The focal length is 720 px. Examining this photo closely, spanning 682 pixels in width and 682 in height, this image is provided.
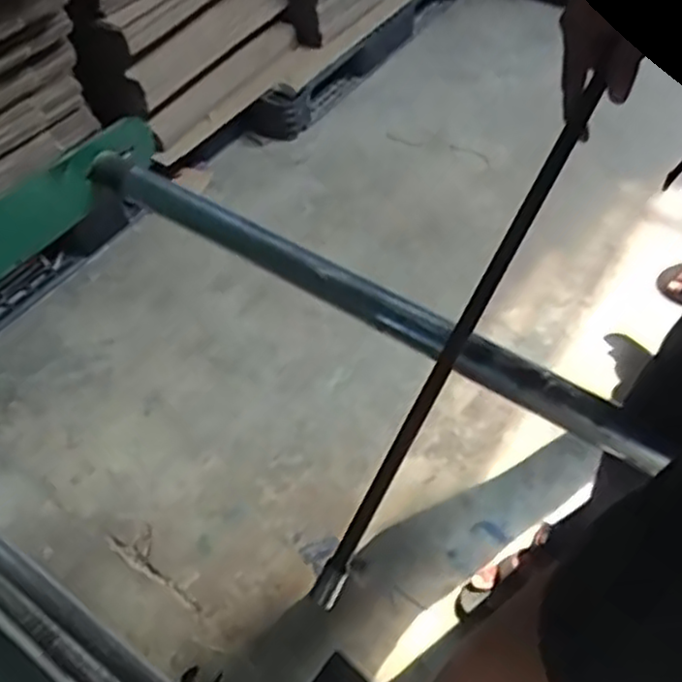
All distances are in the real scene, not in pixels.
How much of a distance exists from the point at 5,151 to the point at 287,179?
77.3 cm

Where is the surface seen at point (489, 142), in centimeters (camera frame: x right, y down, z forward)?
(46.2, -61.6, 222.5)

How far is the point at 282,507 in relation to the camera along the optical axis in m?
1.425

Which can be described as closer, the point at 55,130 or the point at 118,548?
the point at 118,548

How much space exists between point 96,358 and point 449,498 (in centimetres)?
85.0

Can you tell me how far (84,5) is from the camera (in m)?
1.745

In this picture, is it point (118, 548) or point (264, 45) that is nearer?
point (118, 548)

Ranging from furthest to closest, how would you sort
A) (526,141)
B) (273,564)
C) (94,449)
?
1. (526,141)
2. (94,449)
3. (273,564)

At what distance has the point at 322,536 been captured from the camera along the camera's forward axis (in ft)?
4.512

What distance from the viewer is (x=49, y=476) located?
4.841 ft

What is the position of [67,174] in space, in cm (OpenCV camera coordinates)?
(-39.3, -23.9, 102.7)

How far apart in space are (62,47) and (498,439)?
1376mm

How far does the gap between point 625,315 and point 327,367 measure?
710mm

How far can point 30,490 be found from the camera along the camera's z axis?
4.757 ft

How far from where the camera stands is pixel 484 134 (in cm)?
224.6

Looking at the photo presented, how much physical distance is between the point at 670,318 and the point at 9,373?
61.69 inches

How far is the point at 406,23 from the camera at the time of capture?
2681 millimetres

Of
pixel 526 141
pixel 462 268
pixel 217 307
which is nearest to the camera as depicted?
pixel 217 307

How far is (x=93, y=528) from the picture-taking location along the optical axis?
1393mm

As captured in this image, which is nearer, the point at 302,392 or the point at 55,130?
the point at 302,392

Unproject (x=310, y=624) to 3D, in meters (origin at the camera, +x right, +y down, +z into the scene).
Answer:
(-0.055, 0.507, 1.280)

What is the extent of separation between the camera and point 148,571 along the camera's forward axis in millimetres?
1368

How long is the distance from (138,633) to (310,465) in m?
0.448
